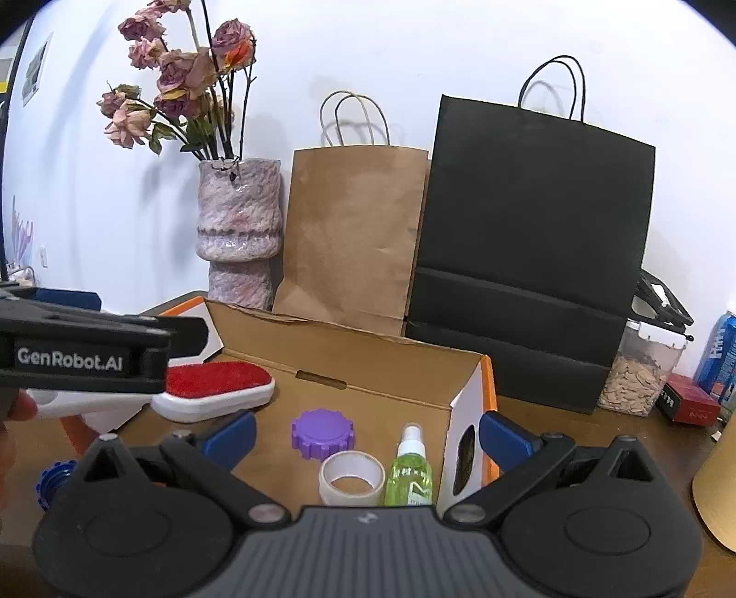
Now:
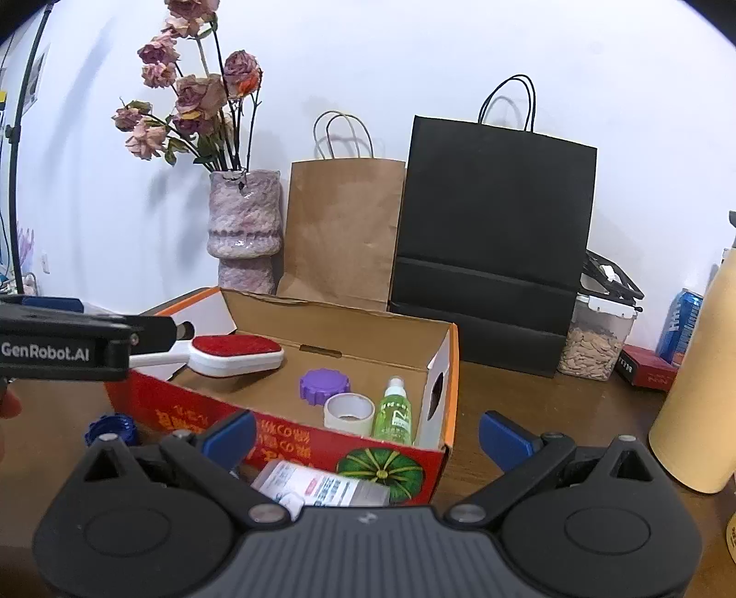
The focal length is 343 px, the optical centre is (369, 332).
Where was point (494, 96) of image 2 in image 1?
[532, 80]
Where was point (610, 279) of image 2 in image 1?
[664, 304]
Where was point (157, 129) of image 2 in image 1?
[139, 113]
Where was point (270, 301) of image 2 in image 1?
[262, 317]
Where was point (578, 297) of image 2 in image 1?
[628, 323]
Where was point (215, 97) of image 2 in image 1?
[203, 73]
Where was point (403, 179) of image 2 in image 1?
[426, 172]
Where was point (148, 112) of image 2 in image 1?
[137, 96]
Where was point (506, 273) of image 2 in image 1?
[548, 291]
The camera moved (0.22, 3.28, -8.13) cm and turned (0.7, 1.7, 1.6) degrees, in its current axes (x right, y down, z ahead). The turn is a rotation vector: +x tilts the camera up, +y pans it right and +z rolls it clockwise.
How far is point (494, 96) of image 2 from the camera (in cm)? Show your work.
Match in image 1: (532, 80)
Lens distortion: too large to triangulate
Estimated depth ≈ 42.1 cm
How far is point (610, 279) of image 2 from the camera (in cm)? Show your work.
Match in image 1: (664, 304)
Lens distortion: too large to triangulate
Estimated depth ≈ 37.1 cm
